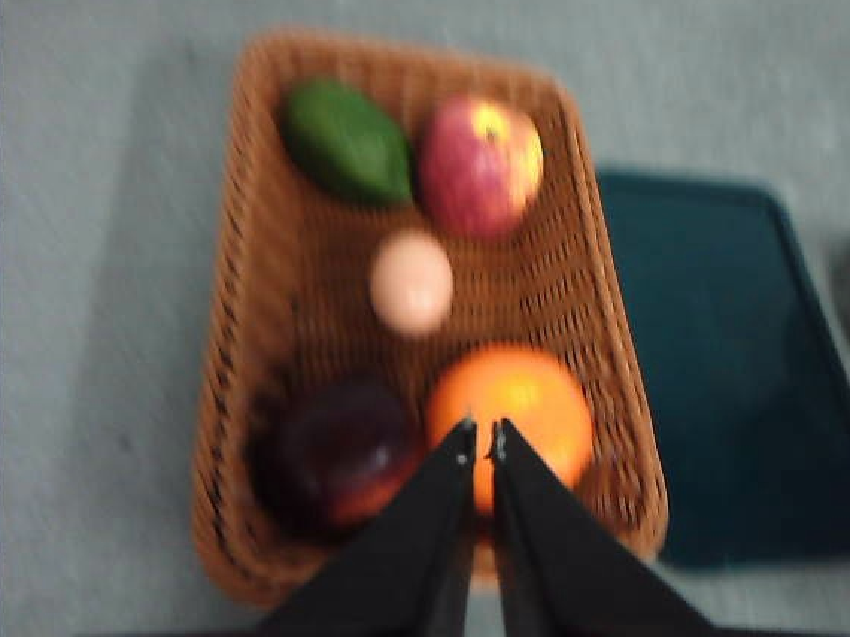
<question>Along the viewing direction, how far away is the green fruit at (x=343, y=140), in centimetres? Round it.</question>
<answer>36</answer>
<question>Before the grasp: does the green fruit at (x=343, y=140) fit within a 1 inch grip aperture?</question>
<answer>No</answer>
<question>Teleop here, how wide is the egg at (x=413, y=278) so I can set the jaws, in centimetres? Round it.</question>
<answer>4</answer>
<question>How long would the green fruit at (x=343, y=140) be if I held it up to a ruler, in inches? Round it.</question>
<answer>3</answer>
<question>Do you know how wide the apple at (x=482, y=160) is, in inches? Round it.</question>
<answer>3</answer>
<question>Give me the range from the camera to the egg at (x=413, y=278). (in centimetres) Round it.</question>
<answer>34</answer>
